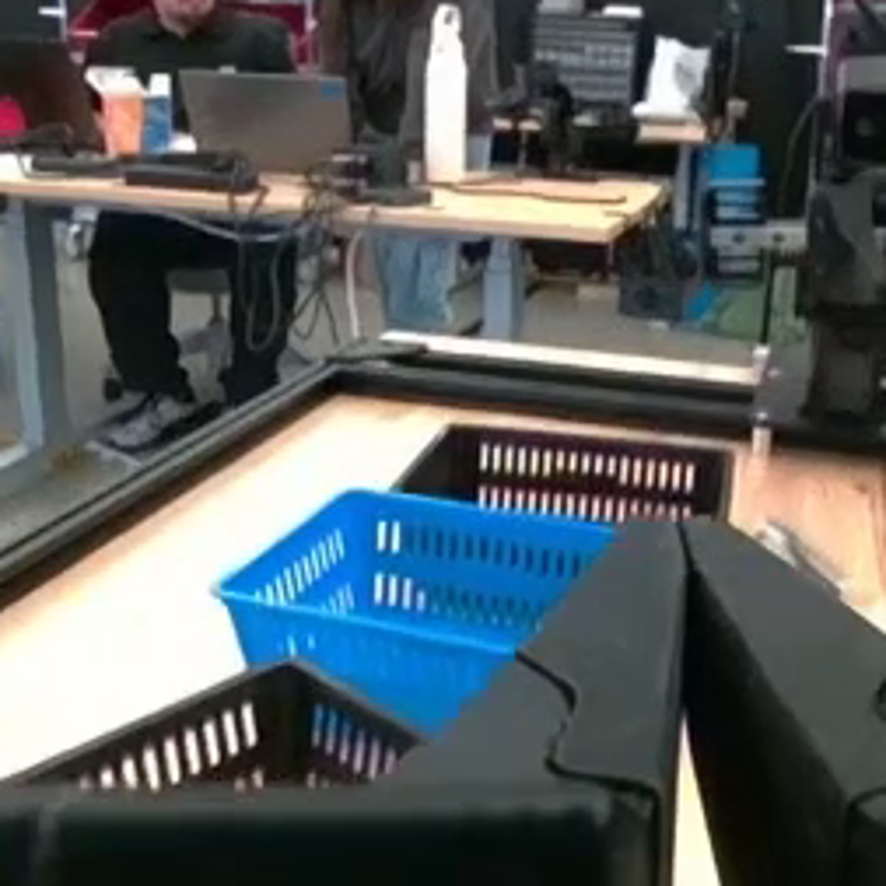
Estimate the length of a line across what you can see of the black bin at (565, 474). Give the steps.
Physical span: about 16.0 cm
Edges: (417, 460), (727, 493)
Span in the image = sqrt((727 - 417)^2 + (493 - 460)^2) = 312 px
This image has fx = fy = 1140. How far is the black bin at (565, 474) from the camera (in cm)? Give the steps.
Distance from the camera = focal length * physical span / span in the image = 1140 * 16.0 / 312 = 58.5 cm
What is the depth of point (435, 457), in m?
0.581
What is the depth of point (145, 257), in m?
3.012
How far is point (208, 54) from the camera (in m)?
2.702
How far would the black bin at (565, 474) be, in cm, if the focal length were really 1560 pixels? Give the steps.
Distance from the camera = focal length * physical span / span in the image = 1560 * 16.0 / 312 = 80.0 cm
